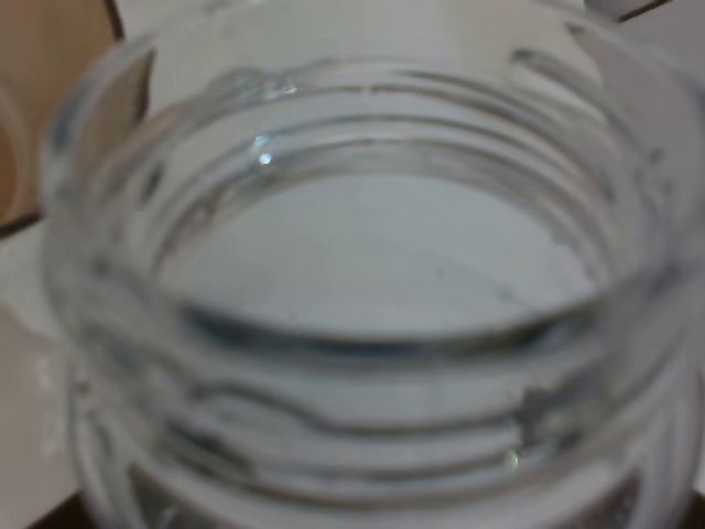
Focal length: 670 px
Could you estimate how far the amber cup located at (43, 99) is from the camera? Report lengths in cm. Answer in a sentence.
From where the picture was taken, the amber cup located at (43, 99) is about 20.8 cm away.
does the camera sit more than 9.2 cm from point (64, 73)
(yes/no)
Yes.
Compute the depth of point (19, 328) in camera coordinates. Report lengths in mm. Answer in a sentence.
Point (19, 328) appears at a camera distance of 200 mm.
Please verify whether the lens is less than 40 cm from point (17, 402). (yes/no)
Yes.
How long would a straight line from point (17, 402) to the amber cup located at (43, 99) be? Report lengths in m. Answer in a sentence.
The real-world distance between point (17, 402) and the amber cup located at (43, 99) is approximately 0.092 m.
